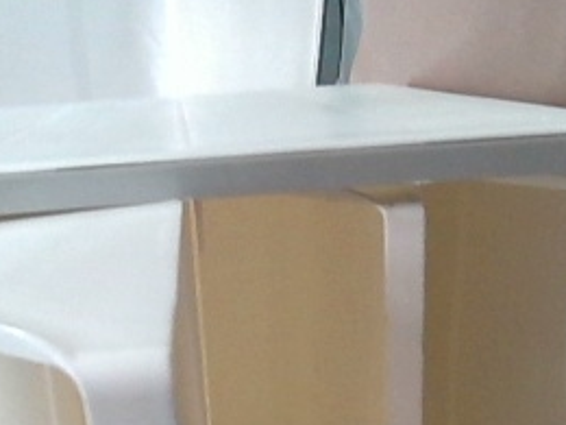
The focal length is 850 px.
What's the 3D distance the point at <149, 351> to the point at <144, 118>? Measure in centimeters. approx. 24.6 centimeters
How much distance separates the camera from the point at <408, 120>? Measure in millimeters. approx. 294 millimeters
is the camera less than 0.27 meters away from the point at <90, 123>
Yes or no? no
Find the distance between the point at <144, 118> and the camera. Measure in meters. approx. 0.355 meters
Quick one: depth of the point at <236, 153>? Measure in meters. approx. 0.234 meters
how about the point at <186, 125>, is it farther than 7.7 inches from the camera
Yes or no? yes
